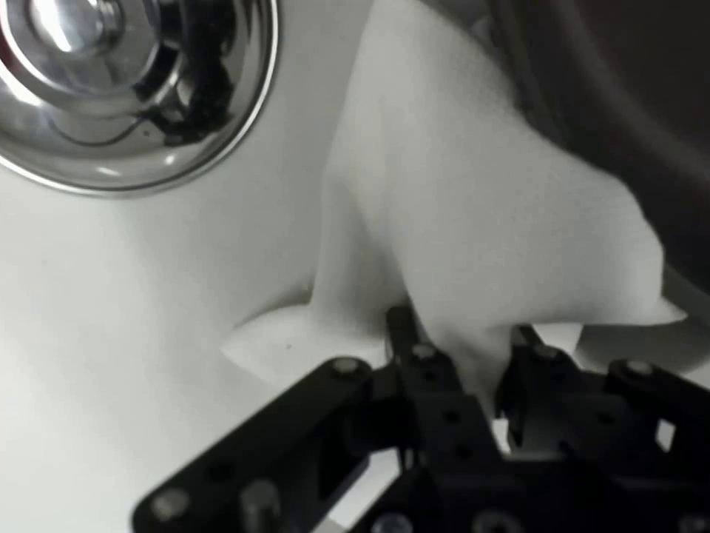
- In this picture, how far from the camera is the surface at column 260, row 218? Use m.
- Approximately 0.168m.
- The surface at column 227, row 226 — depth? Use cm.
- The surface at column 227, row 226 sits about 16.7cm away.
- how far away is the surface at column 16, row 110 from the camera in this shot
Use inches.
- Roughly 5.5in from the viewpoint.
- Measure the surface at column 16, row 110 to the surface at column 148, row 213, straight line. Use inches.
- I'd say 1.6in.
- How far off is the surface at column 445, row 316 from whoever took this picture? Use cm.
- Maybe 14.3cm.
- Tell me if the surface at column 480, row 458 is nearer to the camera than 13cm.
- yes
